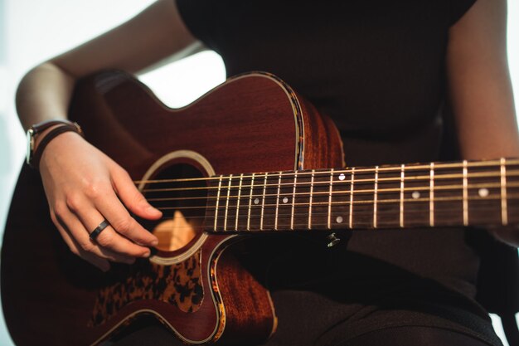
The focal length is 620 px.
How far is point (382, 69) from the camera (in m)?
0.687
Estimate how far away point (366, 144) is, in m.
0.729
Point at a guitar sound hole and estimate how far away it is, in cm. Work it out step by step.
Location: (177, 205)
Edge pixels: (173, 250), (180, 163)
Size in pixels = sqrt((180 - 173)^2 + (250 - 163)^2) = 87 px
Real size: about 10.3 cm
Distance from the camera = focal length * real size / size in pixels = 620 * 10.3 / 87 = 73.4 cm
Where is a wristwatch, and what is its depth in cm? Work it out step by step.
Location: (43, 128)
Edge pixels: (27, 145), (69, 120)
Size in pixels = sqrt((69 - 27)^2 + (145 - 120)^2) = 49 px
Real size: about 5.9 cm
Distance from the camera = focal length * real size / size in pixels = 620 * 5.9 / 49 = 74.7 cm
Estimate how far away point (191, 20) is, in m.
0.813
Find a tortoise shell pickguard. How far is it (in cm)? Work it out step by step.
Location: (153, 288)
Edge pixels: (94, 304), (201, 275)
Size in pixels = sqrt((201 - 94)^2 + (304 - 275)^2) = 111 px
Real size: about 11.9 cm
Distance from the camera = focal length * real size / size in pixels = 620 * 11.9 / 111 = 66.5 cm
